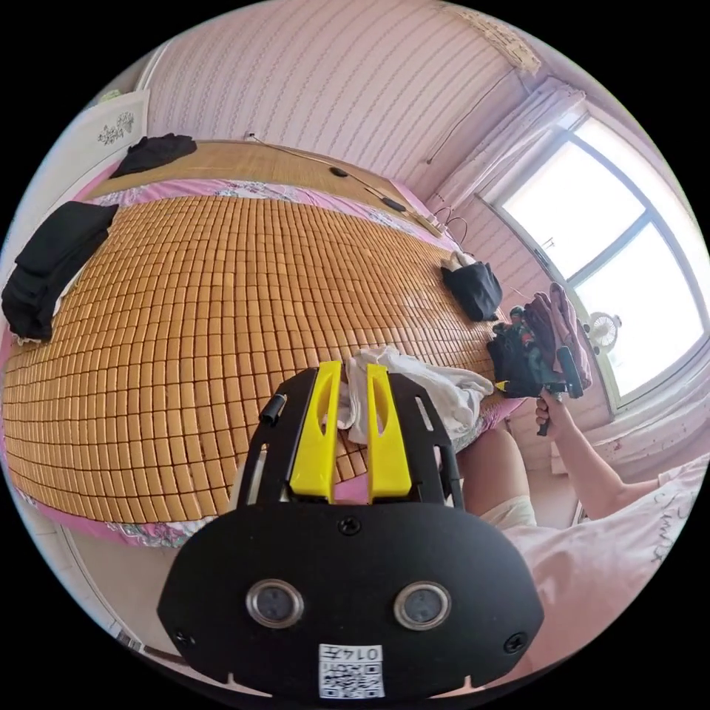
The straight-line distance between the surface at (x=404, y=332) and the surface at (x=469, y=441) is 380 mm.
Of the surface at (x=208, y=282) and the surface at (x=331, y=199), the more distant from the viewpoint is the surface at (x=331, y=199).
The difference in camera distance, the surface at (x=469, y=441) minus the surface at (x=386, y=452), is 473 mm.
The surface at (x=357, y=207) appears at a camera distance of 835 mm.
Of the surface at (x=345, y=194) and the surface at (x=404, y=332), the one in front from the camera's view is the surface at (x=404, y=332).
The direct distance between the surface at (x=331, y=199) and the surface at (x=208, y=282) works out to 729 mm.
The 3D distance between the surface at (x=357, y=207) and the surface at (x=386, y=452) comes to 1087 mm.
